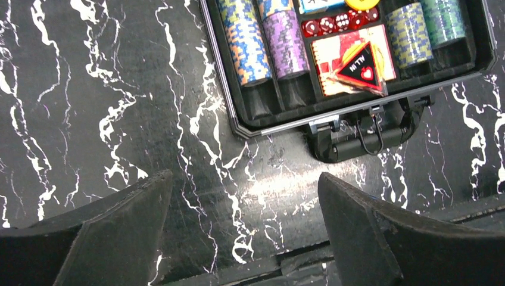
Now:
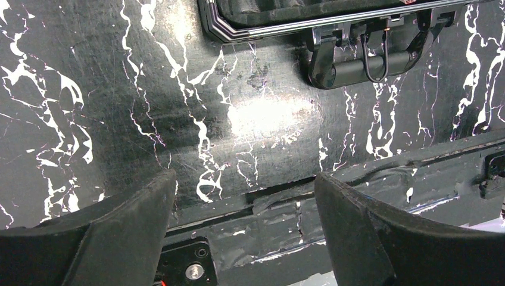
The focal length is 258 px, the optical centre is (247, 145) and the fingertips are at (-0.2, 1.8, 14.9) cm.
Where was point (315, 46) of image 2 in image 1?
[313, 135]
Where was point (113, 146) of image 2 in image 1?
[169, 218]
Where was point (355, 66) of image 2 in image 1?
[353, 143]
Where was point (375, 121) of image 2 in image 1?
[386, 186]
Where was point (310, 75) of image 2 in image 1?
[317, 153]
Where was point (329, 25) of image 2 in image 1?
[321, 119]
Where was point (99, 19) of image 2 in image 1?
[164, 130]
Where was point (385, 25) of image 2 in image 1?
[368, 113]
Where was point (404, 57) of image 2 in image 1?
[396, 132]
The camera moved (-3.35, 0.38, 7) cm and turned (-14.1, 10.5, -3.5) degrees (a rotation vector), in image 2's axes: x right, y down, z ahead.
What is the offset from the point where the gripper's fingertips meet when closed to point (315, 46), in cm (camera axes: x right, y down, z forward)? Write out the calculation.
Same point in image 1: (313, 135)
Lens distortion: small
With the camera's turn undone = (313, 135) rotated by (14.1, -10.5, 3.5) degrees = (268, 73)
Parallax in x = 268 - 315 = -47 px
Pixels from centre = 268 - 247 = 21 px
Depth = (focal length × move right - pixels from centre × move ahead) / parallax = (258 × (-3.35) - 21 × 7) / (-47) = (-864.3 - 147) / (-47) = -1011.3 / (-47) = 21.5 cm
Right of the camera = (x - centre x) × depth / focal length = (315 - 247) × 21.5 / 258 = 5.7 cm
Down from the camera = (y - centre y) × depth / focal length = (46 - 145) × 21.5 / 258 = -8.2 cm
Offset = (right, down, depth) - fingertips = (5.7, -8.2, 21.5) - (-0.2, 1.8, 14.9) = (5.9, -10.0, 6.6) cm
Would the fingertips close on that exact spot? no
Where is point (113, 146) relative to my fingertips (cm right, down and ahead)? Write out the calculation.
Same point in image 1: (169, 218)
Lens distortion: small
With the camera's turn undone = (169, 218) rotated by (14.1, -10.5, 3.5) degrees = (115, 149)
Parallax in y = 149 - 146 = 3 px, too small to triangulate
Estimated depth ≈ 23.7 cm
Right of the camera = (x - centre x) × depth / focal length = (113 - 247) × 23.7 / 258 = -12.3 cm
Down from the camera = (y - centre y) × depth / focal length = (146 - 145) × 23.7 / 258 = 0.1 cm
Offset = (right, down, depth) - fingertips = (-12.3, 0.1, 23.7) - (-0.2, 1.8, 14.9) = (-12.1, -1.7, 8.8) cm
Would the fingertips close on that exact spot? no
